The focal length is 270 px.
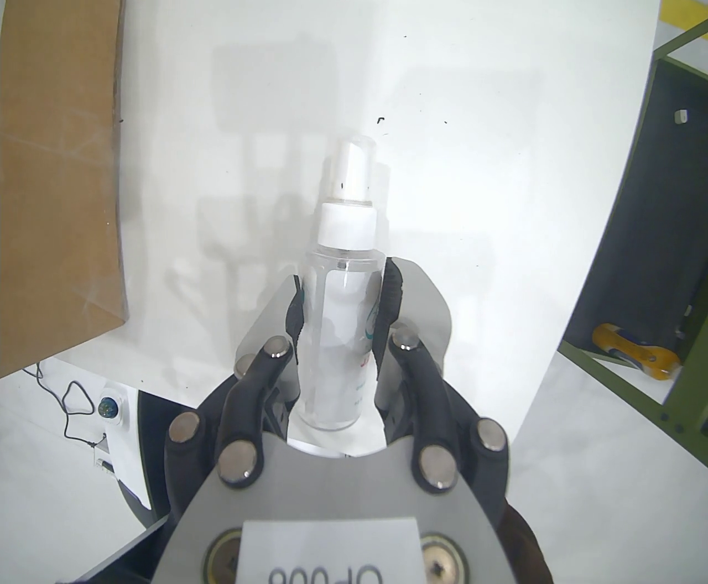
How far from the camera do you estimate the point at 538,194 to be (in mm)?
131

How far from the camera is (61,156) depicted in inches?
5.40

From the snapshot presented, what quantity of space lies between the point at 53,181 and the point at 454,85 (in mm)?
219

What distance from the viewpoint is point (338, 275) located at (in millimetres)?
104

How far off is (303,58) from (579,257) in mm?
181

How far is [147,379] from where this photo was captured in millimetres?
200

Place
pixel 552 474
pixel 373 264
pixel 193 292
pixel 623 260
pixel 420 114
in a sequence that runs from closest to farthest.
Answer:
pixel 373 264
pixel 420 114
pixel 193 292
pixel 623 260
pixel 552 474

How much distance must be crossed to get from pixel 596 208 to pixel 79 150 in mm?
289

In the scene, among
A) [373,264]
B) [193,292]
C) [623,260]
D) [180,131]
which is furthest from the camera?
[623,260]

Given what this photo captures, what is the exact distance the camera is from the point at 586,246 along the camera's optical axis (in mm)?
133

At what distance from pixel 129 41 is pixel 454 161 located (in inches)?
8.03

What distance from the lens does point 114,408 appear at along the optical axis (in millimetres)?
539

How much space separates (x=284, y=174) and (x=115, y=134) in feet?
0.385

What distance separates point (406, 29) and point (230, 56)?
95mm

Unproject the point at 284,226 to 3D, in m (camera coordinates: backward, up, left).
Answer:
(-0.156, 0.034, 0.034)

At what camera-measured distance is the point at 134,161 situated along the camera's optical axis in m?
0.162

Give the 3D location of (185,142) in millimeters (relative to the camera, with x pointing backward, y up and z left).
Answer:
(-155, 85, 93)

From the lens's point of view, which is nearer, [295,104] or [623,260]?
[295,104]

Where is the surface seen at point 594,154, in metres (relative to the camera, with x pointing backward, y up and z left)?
(-0.123, 0.066, -0.129)

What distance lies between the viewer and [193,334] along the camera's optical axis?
0.603 ft

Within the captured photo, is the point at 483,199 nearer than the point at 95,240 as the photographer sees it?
Yes

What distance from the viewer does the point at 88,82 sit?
0.463ft
